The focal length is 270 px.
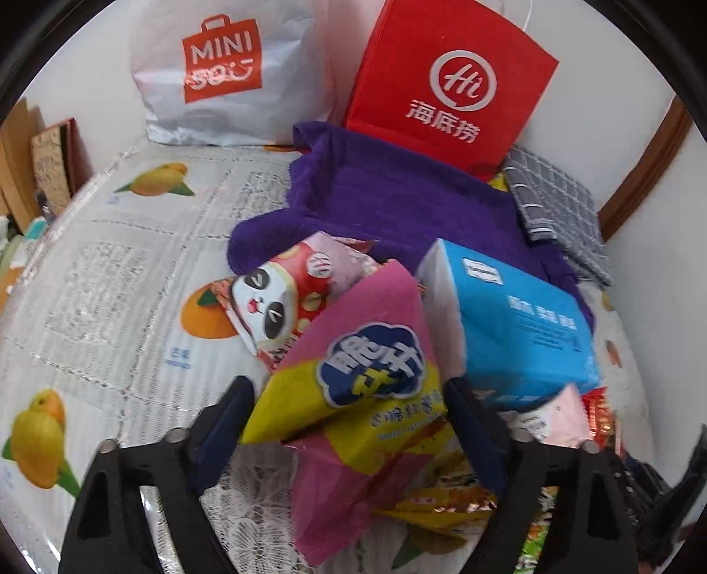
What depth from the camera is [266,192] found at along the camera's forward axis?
0.710 feet

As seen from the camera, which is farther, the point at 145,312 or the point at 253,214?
the point at 253,214

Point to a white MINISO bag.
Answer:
(225,71)

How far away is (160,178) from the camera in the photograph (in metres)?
0.194

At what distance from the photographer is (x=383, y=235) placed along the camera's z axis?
0.733ft

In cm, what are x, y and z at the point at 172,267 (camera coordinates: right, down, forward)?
(-11.7, -2.5, 15.1)

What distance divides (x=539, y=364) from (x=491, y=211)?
0.911ft

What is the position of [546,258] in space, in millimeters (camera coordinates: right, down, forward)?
(264, -64, 290)

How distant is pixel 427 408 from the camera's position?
0.083 m

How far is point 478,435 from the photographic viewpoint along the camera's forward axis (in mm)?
73

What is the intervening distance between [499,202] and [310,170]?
277 mm

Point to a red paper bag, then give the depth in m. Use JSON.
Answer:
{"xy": [446, 84], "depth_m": 0.221}

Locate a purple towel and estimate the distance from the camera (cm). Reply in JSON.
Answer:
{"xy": [397, 203], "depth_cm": 26.2}

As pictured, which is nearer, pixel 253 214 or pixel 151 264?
pixel 151 264

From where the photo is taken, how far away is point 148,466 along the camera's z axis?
0.049 meters

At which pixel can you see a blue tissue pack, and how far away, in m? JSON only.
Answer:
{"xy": [517, 327], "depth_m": 0.125}

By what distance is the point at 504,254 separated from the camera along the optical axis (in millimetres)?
275

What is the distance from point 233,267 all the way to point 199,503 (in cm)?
13.9

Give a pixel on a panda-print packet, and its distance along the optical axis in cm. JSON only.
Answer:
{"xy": [282, 300], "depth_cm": 11.2}

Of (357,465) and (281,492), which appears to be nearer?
(357,465)

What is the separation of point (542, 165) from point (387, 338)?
0.531m

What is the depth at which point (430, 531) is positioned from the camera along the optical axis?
0.103 meters
